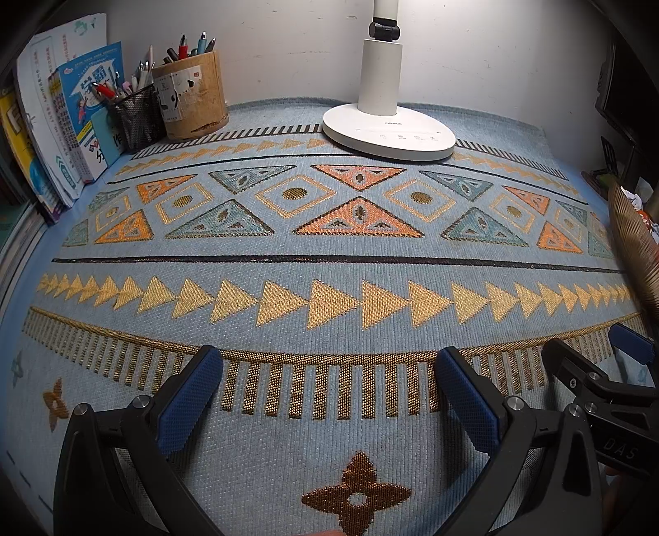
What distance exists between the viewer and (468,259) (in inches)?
5.94

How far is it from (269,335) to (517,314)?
0.490ft

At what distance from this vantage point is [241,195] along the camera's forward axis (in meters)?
0.190

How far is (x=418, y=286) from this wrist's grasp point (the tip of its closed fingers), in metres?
0.060

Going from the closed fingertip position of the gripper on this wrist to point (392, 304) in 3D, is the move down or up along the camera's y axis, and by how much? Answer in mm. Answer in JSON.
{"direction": "up", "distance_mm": 19}

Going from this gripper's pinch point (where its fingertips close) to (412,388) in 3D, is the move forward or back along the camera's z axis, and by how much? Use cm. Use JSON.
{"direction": "back", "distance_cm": 2.6}

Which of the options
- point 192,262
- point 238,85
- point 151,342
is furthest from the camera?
point 238,85

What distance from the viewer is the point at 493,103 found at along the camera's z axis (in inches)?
10.88

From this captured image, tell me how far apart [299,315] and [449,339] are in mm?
80

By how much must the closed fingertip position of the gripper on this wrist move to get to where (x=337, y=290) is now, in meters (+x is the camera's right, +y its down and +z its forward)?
(0.006, -0.026, 0.007)

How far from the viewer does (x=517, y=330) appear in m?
0.119

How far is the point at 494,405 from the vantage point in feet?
0.198

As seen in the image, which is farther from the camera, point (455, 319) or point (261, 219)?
point (261, 219)

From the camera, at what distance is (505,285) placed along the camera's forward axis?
138 millimetres

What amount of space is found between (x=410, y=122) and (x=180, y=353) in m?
0.323

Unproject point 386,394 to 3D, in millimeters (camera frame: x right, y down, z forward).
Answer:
(28, 54, 104)

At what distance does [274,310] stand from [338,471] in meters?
0.086

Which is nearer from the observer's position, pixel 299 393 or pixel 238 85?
pixel 299 393

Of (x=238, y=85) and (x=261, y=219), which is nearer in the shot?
(x=261, y=219)

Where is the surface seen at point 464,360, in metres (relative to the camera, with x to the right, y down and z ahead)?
(0.057, 0.036, 0.089)

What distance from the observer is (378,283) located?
5.51 inches

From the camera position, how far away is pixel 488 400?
0.063 meters

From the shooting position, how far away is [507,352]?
11.1cm

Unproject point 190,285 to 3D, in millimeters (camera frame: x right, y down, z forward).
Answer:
(-82, 7, 138)

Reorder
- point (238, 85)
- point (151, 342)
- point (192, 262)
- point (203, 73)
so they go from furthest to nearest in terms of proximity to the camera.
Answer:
point (238, 85) > point (203, 73) > point (192, 262) > point (151, 342)

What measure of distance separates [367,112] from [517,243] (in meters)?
0.230
